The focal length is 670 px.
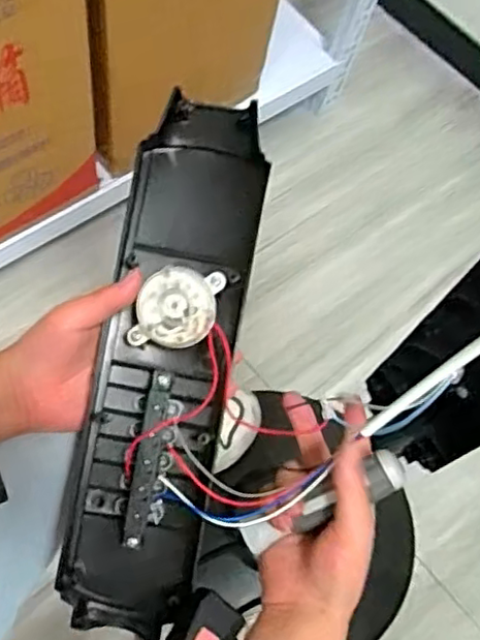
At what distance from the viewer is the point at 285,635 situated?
411 millimetres

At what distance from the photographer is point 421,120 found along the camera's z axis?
145.7cm

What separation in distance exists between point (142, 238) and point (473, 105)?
1246 mm

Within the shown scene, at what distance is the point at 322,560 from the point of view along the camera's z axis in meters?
0.421

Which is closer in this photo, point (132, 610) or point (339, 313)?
point (132, 610)

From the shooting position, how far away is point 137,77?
0.957 meters

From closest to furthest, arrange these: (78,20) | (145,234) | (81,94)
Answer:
1. (145,234)
2. (78,20)
3. (81,94)

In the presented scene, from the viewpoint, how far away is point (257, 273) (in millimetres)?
1246

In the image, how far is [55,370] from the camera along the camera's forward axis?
429 mm

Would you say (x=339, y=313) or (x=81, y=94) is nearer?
(x=81, y=94)

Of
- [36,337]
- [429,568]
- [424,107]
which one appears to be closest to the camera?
[36,337]

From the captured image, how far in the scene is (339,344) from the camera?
1.201 m

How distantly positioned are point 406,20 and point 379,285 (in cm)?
66.0

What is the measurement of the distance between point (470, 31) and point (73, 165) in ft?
3.156

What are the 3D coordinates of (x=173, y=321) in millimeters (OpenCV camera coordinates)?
(-44, 2, 433)

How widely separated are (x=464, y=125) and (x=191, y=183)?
1153mm

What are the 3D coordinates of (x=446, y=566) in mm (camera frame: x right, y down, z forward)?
(318, 387, 1062)

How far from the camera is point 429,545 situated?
3.506 feet

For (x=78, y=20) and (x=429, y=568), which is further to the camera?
(x=429, y=568)

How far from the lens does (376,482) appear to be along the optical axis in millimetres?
444

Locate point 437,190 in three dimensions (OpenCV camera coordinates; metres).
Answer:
(0.375, -0.245, 1.368)

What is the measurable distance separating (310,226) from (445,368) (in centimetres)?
92.5

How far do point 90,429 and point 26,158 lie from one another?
570 mm
